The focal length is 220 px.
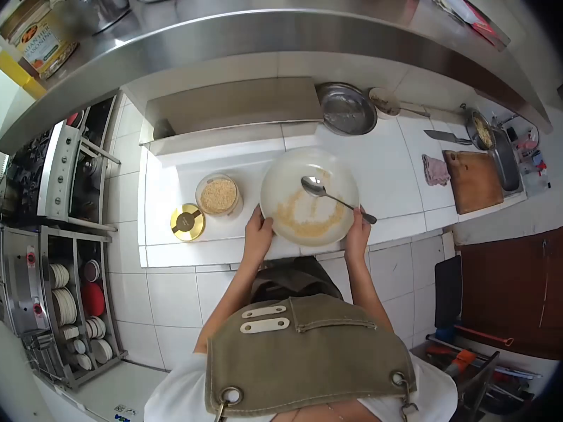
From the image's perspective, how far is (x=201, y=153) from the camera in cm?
52.0

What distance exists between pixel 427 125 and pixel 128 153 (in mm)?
1976

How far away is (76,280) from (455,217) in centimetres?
188.6

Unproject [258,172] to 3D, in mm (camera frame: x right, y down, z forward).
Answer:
(-55, -96, 525)

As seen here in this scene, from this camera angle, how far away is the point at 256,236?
415 mm

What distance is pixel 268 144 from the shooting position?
0.543 metres

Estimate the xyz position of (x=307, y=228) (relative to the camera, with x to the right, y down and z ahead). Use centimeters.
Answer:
(6.0, 4.0, 50.0)

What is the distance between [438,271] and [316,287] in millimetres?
1592

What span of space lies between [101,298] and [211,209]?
4.722ft

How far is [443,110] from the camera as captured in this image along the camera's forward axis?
639 mm

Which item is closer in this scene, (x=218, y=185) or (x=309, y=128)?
(x=218, y=185)

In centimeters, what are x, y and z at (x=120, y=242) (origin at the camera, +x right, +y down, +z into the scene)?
(-123.0, 25.2, 130.9)

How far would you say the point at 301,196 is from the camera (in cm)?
51.5

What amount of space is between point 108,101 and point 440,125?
7.874ft

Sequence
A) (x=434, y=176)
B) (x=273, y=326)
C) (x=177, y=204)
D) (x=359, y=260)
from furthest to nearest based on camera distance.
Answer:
(x=434, y=176) > (x=177, y=204) > (x=359, y=260) > (x=273, y=326)

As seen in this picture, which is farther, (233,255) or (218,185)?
(233,255)

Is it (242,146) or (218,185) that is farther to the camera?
(242,146)

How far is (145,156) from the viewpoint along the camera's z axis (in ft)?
1.700

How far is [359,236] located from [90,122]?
228.2 centimetres

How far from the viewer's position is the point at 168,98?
0.478 m

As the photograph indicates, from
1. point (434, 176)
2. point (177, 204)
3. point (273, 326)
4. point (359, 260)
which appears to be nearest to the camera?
point (273, 326)

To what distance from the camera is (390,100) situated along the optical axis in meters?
0.575

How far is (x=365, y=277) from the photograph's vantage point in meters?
0.414
